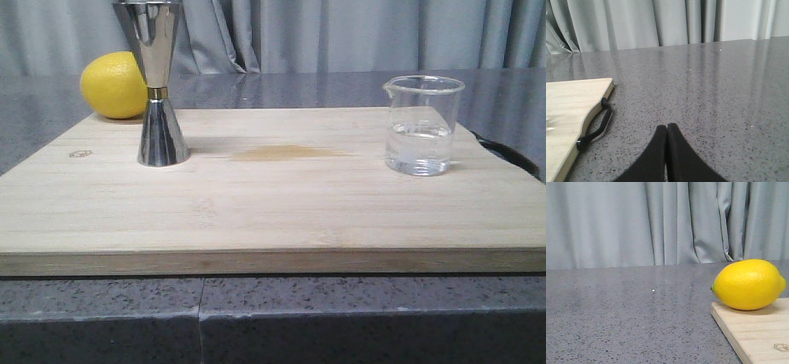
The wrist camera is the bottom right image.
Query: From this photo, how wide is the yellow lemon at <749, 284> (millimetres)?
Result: 71 mm.
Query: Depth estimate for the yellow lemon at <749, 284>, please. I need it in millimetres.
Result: 339 mm.
